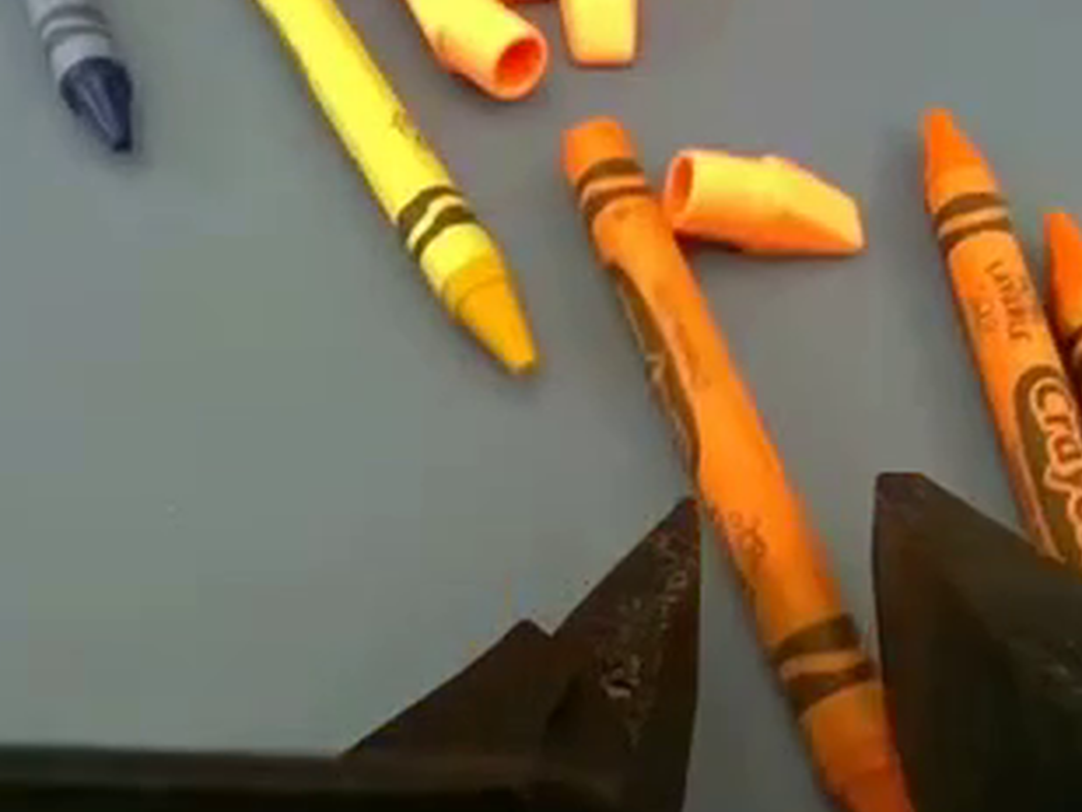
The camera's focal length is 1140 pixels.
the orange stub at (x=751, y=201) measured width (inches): 0.4
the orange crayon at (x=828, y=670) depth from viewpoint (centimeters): 10.4
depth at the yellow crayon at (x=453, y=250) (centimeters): 12.6
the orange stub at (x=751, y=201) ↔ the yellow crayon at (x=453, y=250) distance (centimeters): 3.5
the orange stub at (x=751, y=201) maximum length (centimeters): 2.4
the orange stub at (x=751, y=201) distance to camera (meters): 0.133
